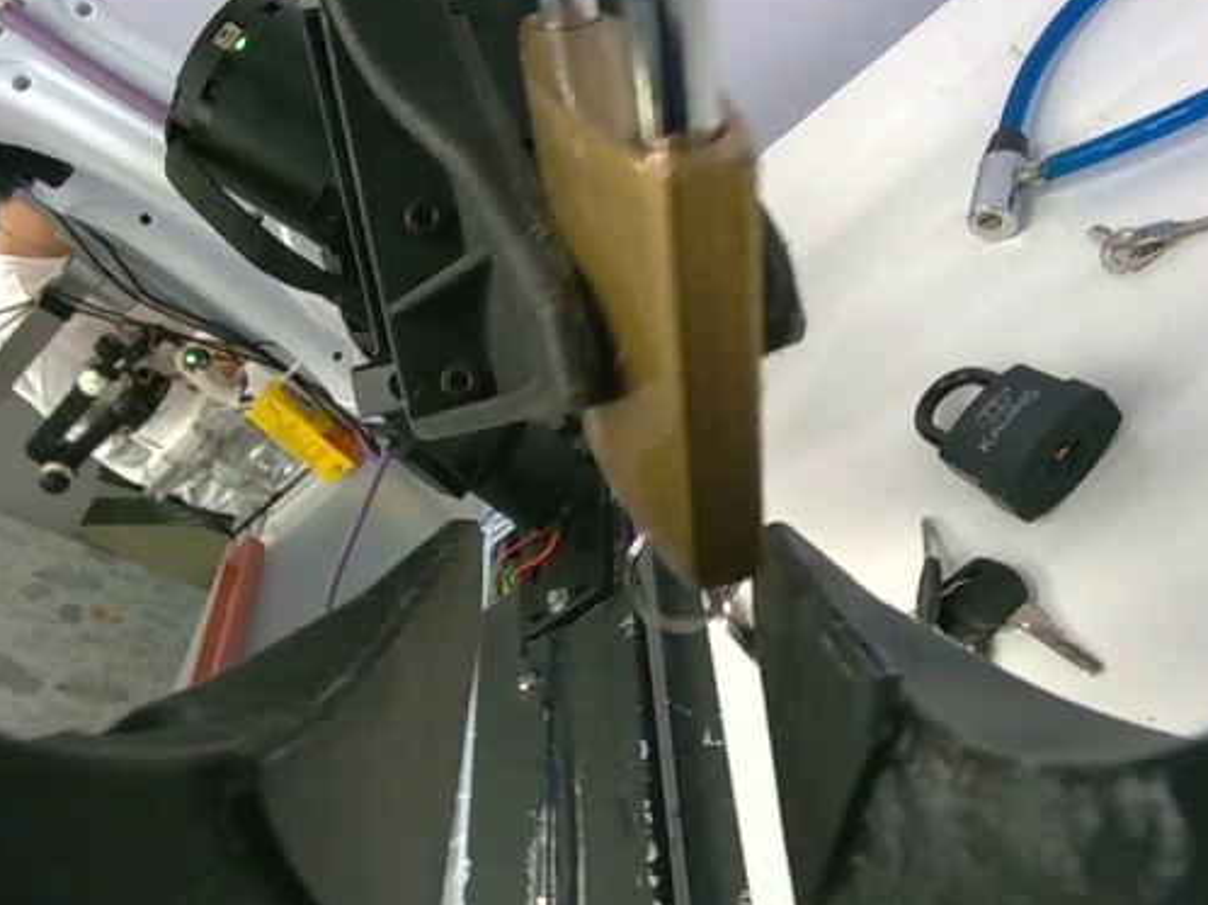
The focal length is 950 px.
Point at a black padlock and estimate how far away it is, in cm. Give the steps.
Pixel: (1032, 435)
Edge pixels: (972, 481), (1048, 377)
Apparent size = sqrt((1048 - 972)**2 + (481 - 377)**2) = 129 px
True size ~ 5.0 cm
Depth = focal length * true size / apparent size = 950 * 5.0 / 129 = 36.8 cm
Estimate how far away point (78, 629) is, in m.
2.222
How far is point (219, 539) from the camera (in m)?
2.688
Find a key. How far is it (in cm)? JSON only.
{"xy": [1129, 251], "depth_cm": 41.0}
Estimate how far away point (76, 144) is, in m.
0.355
